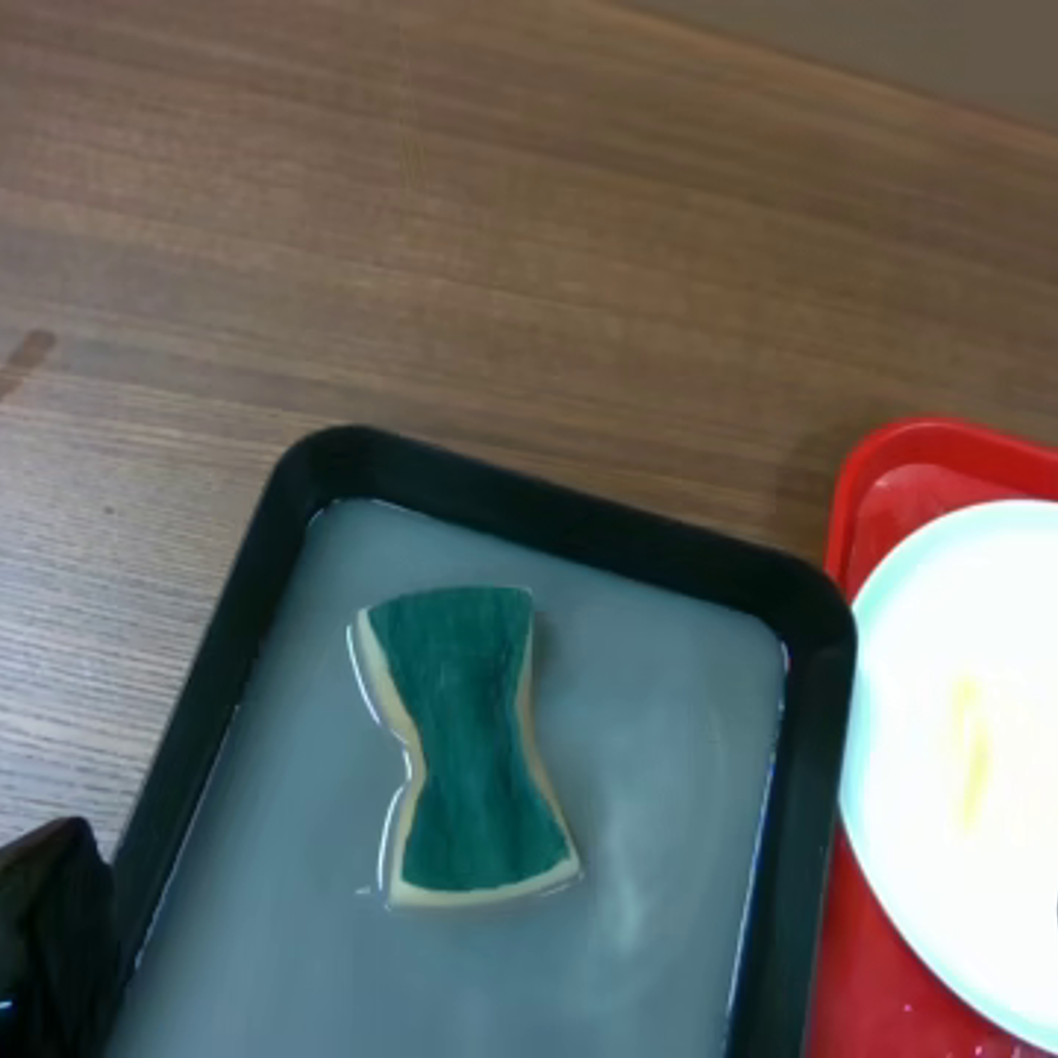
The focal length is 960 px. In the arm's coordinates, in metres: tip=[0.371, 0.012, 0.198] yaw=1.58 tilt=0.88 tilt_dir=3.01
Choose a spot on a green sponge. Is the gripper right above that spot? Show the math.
Green sponge: pixel (462, 747)
Going straight down, the gripper lands at: (463, 915)
Offset right in the picture ≈ -0.005 m
Offset up in the picture ≈ 0.044 m
Picture right, in the arm's axes = (cos(yaw), sin(yaw)) = (cos(1.58), sin(1.58)) = (-0.009, 1.000)
Picture up, in the arm's axes = (-sin(yaw), cos(yaw)) = (-1.000, -0.009)
Move = offset right × picture right + offset up × picture up = -0.005 × (-0.009, 1.000) + 0.044 × (-1.000, -0.009) = (-0.044, -0.005) m
Target = tip + move = (0.371, 0.012) + (-0.044, -0.005) = (0.327, 0.007) m
Length of the move = √((-0.044)² + (-0.005)²) = 0.044 m
Lined up (within 0.02 m)? 0.044 ≥ 0.02, so no
